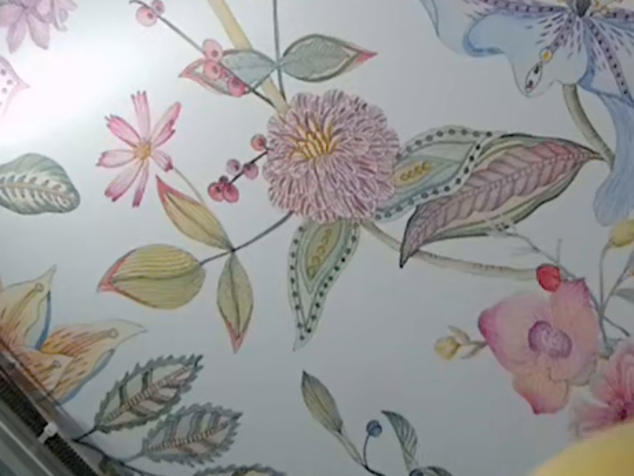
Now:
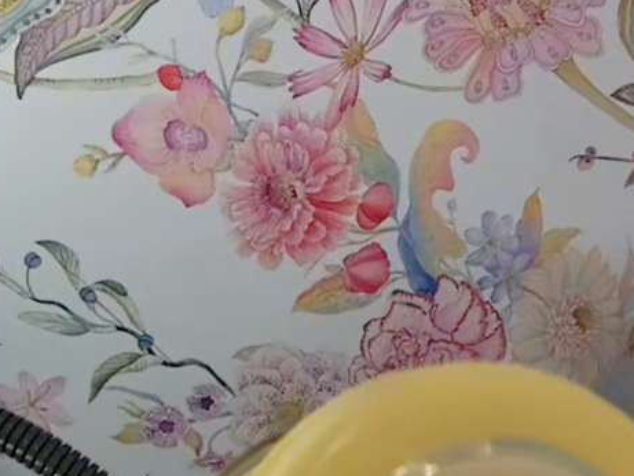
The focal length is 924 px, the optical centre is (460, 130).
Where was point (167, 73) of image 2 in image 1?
[546, 272]
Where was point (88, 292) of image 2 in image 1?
[418, 475]
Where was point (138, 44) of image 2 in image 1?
[524, 238]
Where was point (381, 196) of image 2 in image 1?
out of view
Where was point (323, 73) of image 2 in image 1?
out of view
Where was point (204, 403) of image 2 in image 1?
out of view
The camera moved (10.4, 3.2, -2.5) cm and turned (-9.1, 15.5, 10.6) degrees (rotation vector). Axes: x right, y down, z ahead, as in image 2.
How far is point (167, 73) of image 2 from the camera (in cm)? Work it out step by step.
Same point in image 1: (546, 272)
Lens distortion: small, but non-square pixels can throw off triangulation
Depth by eye ≈ 67.5 cm
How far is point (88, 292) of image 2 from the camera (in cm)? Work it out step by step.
Same point in image 1: (418, 475)
Lens distortion: small, but non-square pixels can throw off triangulation
Depth by eye ≈ 72.0 cm
